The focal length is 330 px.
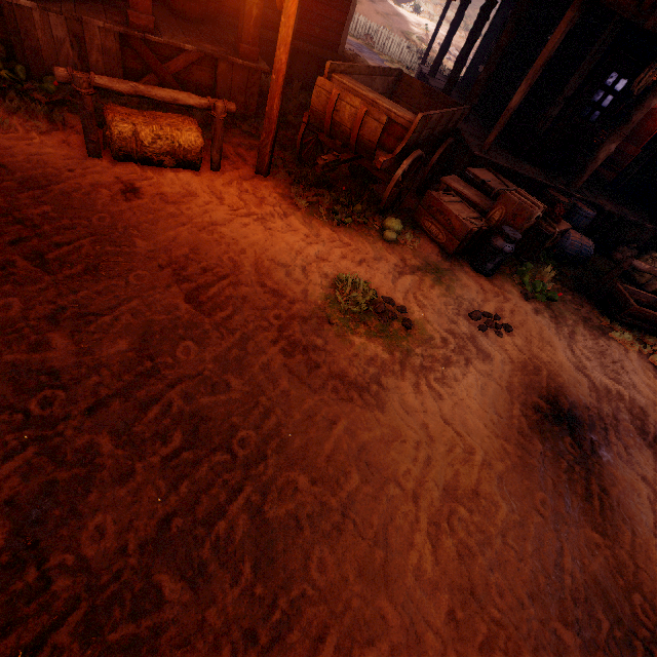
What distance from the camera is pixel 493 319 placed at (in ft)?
15.9

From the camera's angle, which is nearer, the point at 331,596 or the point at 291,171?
the point at 331,596

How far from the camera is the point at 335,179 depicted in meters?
6.05

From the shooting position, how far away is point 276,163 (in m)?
5.72

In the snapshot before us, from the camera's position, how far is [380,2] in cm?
2427

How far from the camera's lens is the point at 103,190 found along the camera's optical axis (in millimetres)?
3887

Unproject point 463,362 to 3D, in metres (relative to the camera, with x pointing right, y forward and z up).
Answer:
(1.63, 3.97, -0.42)

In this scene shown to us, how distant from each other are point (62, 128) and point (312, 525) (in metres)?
5.77

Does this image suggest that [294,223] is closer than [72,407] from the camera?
No

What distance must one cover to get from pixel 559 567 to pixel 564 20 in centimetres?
778

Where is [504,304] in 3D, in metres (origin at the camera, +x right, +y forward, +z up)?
(2.77, 5.16, 0.38)

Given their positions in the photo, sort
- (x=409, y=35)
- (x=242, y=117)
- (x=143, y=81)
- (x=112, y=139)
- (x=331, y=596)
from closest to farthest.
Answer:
1. (x=331, y=596)
2. (x=112, y=139)
3. (x=143, y=81)
4. (x=242, y=117)
5. (x=409, y=35)

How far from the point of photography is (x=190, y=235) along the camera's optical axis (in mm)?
3898

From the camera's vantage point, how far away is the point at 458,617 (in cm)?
226

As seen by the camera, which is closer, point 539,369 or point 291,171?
point 539,369

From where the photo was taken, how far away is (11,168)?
3.66 m

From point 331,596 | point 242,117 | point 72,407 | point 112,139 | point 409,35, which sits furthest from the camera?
point 409,35

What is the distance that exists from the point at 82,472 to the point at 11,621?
0.72m

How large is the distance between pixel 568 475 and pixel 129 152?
6.45m

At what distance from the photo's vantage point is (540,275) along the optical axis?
5988 millimetres

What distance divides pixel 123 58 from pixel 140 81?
34 cm

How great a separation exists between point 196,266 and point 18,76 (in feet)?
13.1

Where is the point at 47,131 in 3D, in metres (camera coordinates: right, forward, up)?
(-3.68, 4.31, 2.58)
